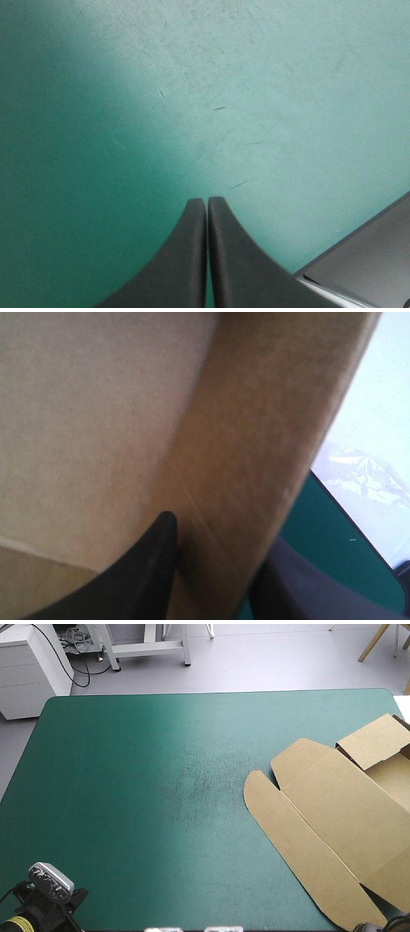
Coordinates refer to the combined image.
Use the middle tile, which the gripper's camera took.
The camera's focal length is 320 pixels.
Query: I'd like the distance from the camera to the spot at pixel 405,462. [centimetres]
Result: 24
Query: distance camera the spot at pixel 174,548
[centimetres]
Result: 11
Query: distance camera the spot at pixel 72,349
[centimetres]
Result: 17
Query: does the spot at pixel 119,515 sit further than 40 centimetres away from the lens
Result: no
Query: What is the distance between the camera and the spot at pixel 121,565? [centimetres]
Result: 8
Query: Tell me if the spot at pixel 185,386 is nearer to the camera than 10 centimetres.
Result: no
